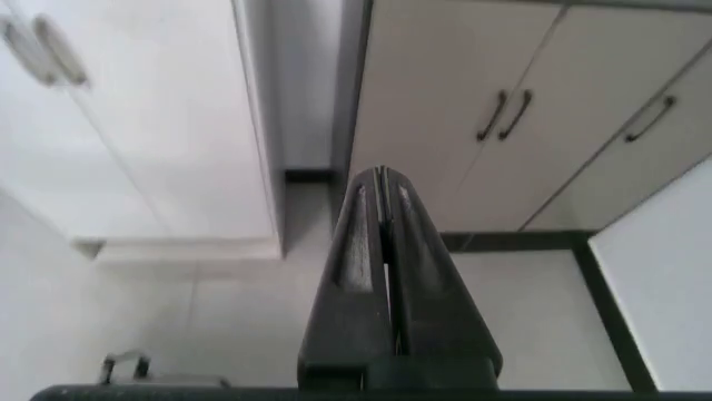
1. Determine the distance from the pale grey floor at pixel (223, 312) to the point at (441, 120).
82 cm.
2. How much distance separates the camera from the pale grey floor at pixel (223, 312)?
108 cm.
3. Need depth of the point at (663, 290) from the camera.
108 cm.
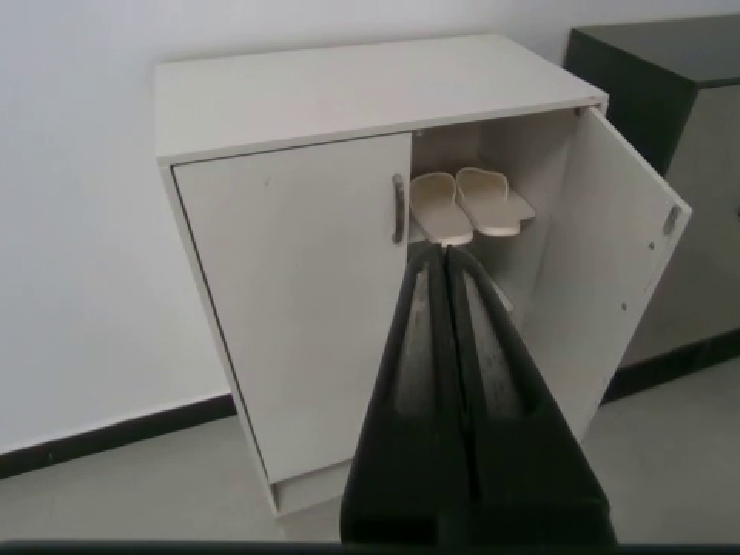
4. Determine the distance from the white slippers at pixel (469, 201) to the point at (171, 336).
69 cm.
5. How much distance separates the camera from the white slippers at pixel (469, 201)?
86 cm.
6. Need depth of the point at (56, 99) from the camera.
76 cm.
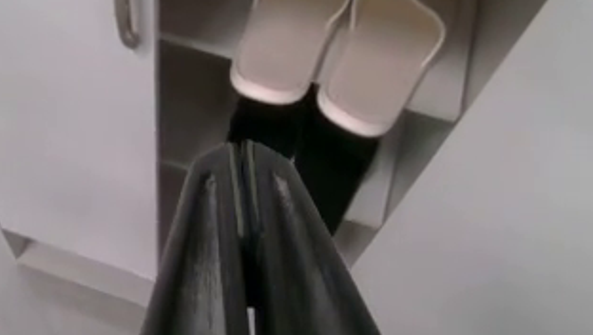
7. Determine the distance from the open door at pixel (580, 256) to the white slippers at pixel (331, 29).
31 cm.
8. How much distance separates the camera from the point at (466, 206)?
59 cm.
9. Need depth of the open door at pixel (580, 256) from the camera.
50 cm.
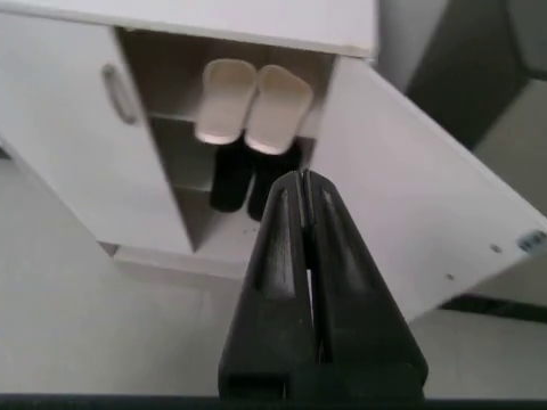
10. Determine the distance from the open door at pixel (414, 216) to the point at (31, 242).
121 cm.
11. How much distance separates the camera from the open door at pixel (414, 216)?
47 cm.
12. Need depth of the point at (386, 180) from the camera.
48 cm.
